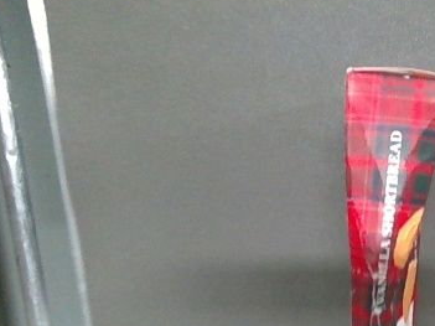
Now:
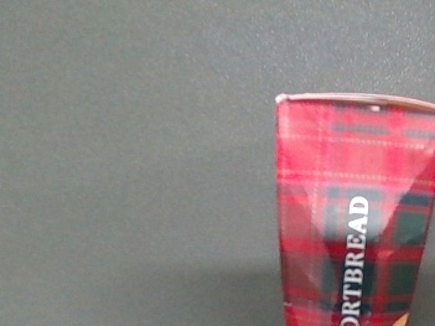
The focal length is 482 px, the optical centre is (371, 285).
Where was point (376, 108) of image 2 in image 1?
[407, 77]
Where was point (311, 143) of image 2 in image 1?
[368, 98]
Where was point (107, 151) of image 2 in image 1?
[197, 110]
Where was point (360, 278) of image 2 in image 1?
[396, 181]
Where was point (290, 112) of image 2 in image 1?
[355, 78]
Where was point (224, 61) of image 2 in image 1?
[287, 43]
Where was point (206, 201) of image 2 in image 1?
[270, 149]
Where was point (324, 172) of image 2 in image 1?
[375, 116]
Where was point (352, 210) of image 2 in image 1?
[392, 139]
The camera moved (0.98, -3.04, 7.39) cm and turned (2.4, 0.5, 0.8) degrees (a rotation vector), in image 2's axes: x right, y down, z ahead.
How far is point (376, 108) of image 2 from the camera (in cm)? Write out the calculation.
In image 1: (407, 77)
Lens distortion: small
With the camera's turn undone = (407, 77) rotated by (-2.4, -0.5, -0.8) degrees = (399, 100)
Disparity in x = 399 − 376 = 23 px
Pixels from centre = 399 − 371 = 28 px
Depth = (focal length × move right − pixels from centre × move ahead) ÷ disparity = (482 × 0.98 − 28 × 7.39) ÷ 23 = (472.36 − 206.92) ÷ 23 = 265.44 ÷ 23 = 11.5 cm
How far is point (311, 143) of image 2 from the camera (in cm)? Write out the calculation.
In image 1: (368, 98)
Lens distortion: small
With the camera's turn undone = (368, 98) rotated by (-2.4, -0.5, -0.8) degrees = (361, 121)
Disparity in x = 361 − 311 = 50 px
Pixels from centre = 361 − 371 = -10 px
Depth = (focal length × move right − pixels from centre × move ahead) ÷ disparity = (482 × 0.98 − (-10) × 7.39) ÷ 50 = (472.36 − (-73.9)) ÷ 50 = 546.26 ÷ 50 = 10.9 cm
